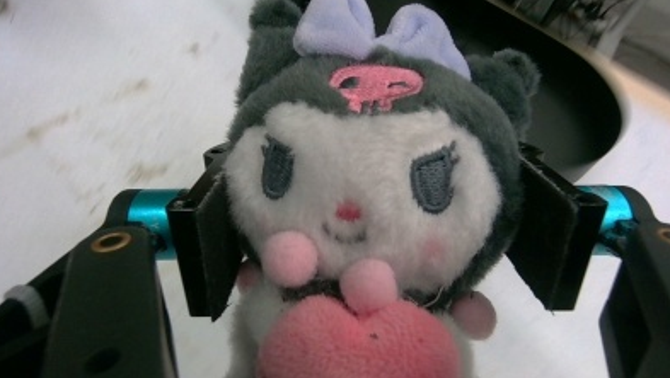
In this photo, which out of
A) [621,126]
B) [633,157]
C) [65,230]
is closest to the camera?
[65,230]

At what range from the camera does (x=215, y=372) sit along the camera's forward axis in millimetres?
165

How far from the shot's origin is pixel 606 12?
1.57 metres

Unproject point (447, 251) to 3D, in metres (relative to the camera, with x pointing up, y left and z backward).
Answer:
(-0.013, -0.023, -0.075)

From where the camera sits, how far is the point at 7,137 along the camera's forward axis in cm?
22.1

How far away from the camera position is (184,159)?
0.736 feet

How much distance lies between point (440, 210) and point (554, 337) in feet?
0.53

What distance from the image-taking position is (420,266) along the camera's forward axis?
0.07 metres

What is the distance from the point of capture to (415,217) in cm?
7.2

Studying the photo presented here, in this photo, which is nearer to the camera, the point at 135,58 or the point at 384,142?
the point at 384,142

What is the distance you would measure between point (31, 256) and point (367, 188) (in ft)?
0.64

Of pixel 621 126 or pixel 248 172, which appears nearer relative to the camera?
pixel 248 172

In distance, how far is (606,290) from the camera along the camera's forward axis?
205mm

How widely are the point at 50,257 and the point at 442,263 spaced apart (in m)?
0.20

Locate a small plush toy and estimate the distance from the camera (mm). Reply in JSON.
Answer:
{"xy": [370, 191], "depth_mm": 71}

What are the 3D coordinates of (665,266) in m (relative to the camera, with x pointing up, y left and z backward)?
(-0.013, -0.056, -0.062)

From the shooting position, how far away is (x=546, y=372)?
0.586 ft

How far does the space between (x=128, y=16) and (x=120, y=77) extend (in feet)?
0.24
